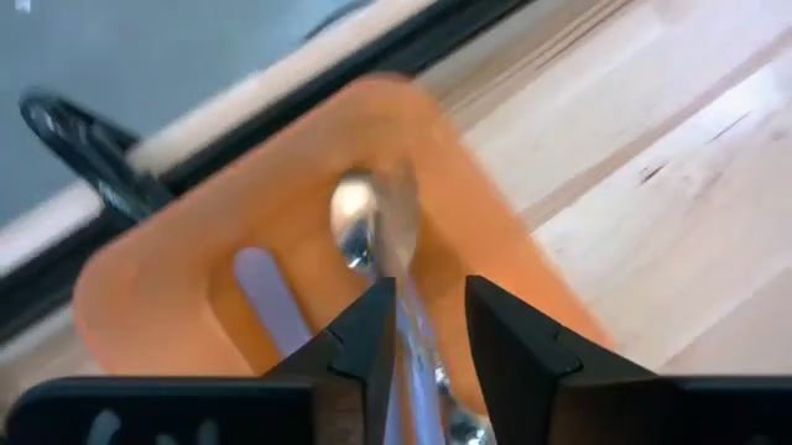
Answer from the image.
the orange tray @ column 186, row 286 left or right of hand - left
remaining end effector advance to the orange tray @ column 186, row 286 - 50 mm
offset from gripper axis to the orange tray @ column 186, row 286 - 99 mm left, 25 mm down
